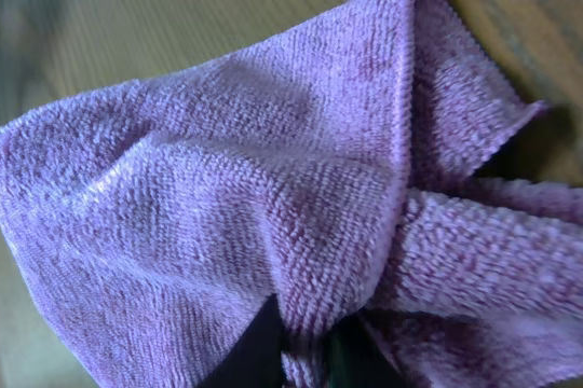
1. Which way should you move, and how far in each direction, so you point directly at the cloth at (317, 213), in millimetres?
4 millimetres to the right, then 29 millimetres up.
2. How much more forward travel do the fingers need to be level with the cloth at (317, 213), in millimetres?
7 millimetres.
